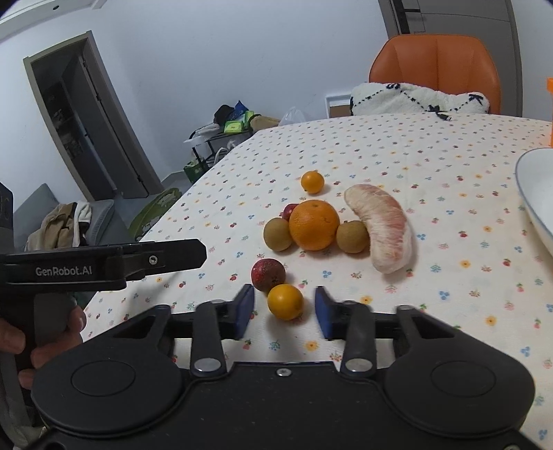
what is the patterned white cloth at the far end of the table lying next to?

it's next to the orange-brown chair.

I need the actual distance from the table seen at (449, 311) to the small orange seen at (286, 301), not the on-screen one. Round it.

About 11 centimeters

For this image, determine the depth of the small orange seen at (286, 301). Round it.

About 16 centimeters

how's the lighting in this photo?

bright and fairly even

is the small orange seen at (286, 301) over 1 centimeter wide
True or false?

True

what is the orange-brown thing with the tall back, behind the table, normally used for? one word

sitting

